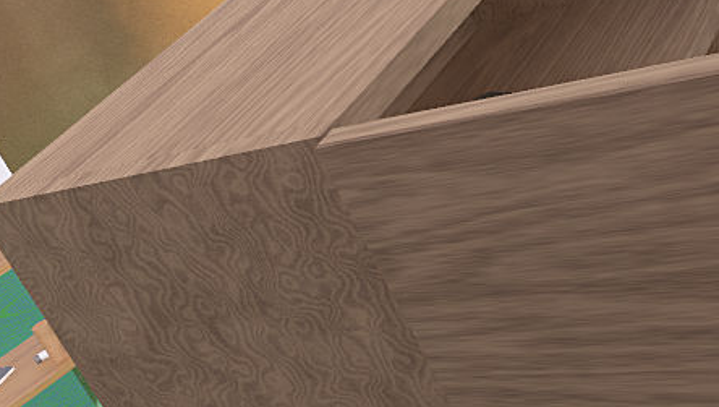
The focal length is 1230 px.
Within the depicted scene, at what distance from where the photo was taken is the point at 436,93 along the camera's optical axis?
0.929 metres

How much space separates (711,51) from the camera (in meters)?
0.931

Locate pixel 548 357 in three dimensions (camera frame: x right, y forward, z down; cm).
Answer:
(7.3, 47.8, 5.9)

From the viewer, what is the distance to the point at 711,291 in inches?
16.53

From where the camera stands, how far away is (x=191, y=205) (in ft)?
1.772

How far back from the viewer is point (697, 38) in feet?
2.614

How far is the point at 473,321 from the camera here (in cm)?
48.7

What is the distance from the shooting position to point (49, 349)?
2.659 metres

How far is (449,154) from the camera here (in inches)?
17.43

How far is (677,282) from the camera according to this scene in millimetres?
425
